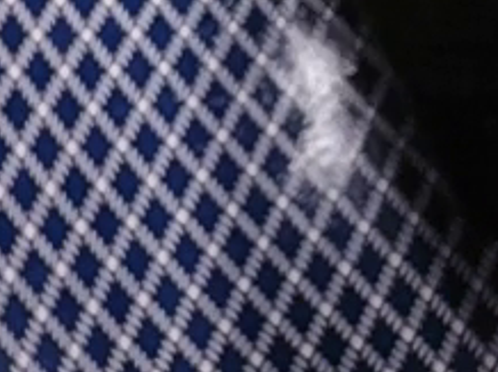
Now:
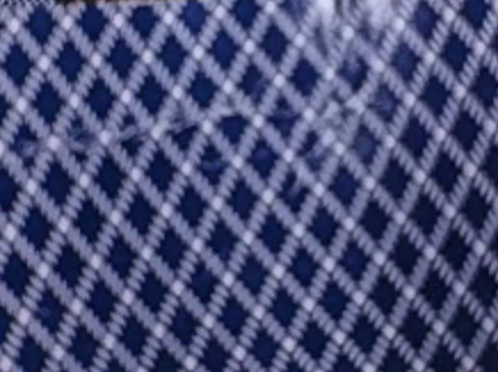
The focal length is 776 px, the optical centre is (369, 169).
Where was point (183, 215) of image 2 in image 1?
moved
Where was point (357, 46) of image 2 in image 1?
moved
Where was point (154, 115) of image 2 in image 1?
moved
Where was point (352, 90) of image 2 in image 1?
moved
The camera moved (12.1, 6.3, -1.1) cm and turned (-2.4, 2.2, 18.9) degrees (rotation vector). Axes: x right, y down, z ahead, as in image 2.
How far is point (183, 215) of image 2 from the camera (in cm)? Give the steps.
Match in image 1: it moved, so can't triangulate
Depth ~ 5.4 cm
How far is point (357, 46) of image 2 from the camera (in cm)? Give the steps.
Match in image 1: it moved, so can't triangulate
Depth ~ 5.7 cm
